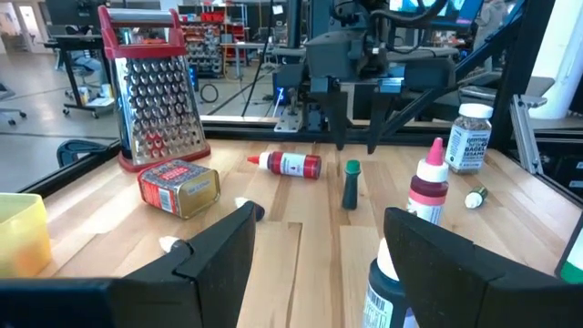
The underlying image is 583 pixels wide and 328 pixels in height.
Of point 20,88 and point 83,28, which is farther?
point 20,88

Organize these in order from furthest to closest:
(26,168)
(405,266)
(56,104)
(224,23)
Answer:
(224,23) → (56,104) → (26,168) → (405,266)

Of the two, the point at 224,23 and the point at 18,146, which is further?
the point at 224,23

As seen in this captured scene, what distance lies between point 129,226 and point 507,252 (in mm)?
423

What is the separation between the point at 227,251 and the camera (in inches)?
2.97

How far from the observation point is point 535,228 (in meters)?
0.346

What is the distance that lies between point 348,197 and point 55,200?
39.9 cm

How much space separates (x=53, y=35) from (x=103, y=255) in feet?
13.421

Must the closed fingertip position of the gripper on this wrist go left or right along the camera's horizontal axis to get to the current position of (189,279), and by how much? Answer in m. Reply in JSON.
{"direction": "left", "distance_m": 0.031}

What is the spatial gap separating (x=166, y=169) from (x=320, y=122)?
1.056ft

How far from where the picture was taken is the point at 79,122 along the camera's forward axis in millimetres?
3267

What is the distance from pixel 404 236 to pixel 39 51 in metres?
6.614

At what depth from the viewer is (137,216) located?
0.367 m

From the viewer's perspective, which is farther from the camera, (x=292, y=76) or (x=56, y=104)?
(x=56, y=104)

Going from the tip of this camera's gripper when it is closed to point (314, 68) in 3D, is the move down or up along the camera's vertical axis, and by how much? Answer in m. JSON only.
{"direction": "up", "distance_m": 0.110}

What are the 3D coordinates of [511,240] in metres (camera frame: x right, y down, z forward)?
(0.242, 0.083, 0.325)

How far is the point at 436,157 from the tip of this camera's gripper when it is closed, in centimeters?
20.9

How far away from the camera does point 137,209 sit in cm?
38.2

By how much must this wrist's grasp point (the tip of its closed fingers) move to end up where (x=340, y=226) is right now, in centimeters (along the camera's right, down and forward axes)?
(4.4, 5.2, 24.1)

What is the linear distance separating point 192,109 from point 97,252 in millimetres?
292

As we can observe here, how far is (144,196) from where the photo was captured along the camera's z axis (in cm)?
38.0

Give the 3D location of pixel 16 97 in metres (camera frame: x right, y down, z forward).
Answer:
(-3.685, -0.914, 3.882)

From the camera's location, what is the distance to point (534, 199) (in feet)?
1.325

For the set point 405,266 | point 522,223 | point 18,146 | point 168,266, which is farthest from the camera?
point 18,146

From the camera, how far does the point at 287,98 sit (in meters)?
0.637

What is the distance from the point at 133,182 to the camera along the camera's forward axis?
1.474 ft

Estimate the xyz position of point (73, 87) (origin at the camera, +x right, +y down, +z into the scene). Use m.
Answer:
(-2.589, -0.934, 3.420)
